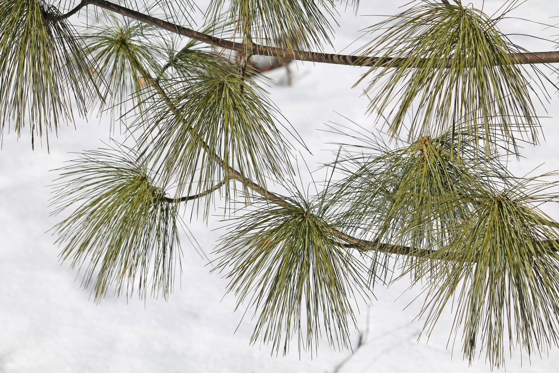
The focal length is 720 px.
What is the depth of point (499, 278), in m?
0.440
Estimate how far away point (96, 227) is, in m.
0.565
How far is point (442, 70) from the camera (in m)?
0.413
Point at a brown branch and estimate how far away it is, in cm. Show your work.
Location: (196, 195)
Endpoints: (165, 200), (226, 181)
Size in the image = √((226 - 165)² + (200 - 181)²) = 64 px
Real size ≈ 4.6 cm
Distance from the camera = focal length × real size / size in the image = 720 × 4.6 / 64 = 51.7 cm
